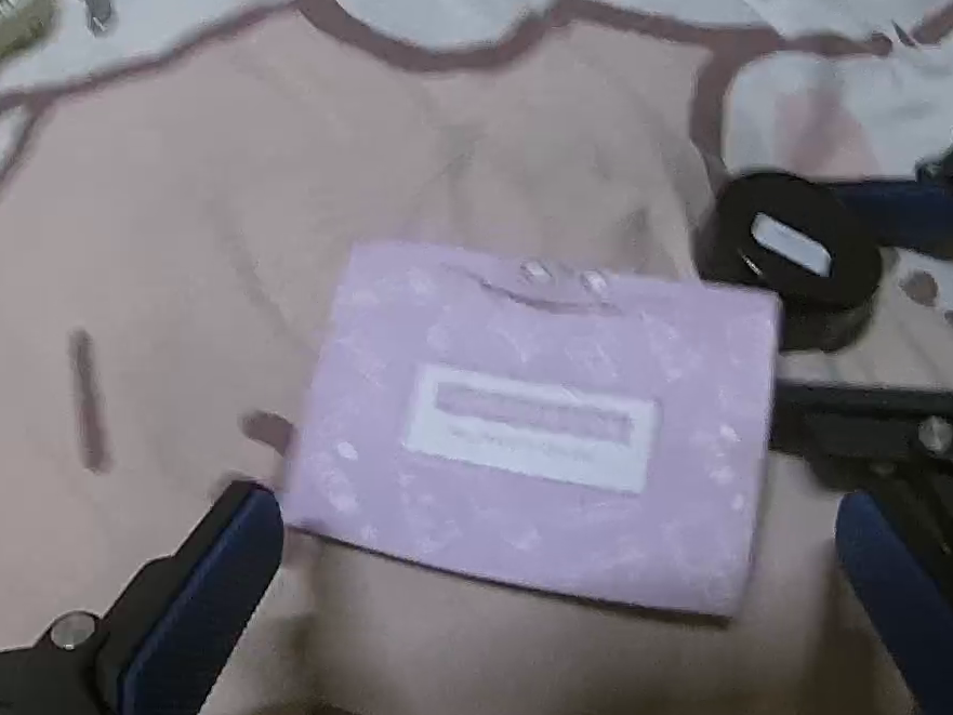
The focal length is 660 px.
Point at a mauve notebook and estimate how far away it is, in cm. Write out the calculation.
Position in the image: (503, 420)
Edge pixels: (509, 582), (553, 266)
Span in the image = sqrt((553 - 509)^2 + (582 - 266)^2) = 319 px
Physical span ≈ 6.6 cm
Depth = focal length * physical span / span in the image = 660 * 6.6 / 319 = 13.7 cm
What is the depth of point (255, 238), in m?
0.153
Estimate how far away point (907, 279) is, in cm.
16.9
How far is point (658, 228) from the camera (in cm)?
16.6
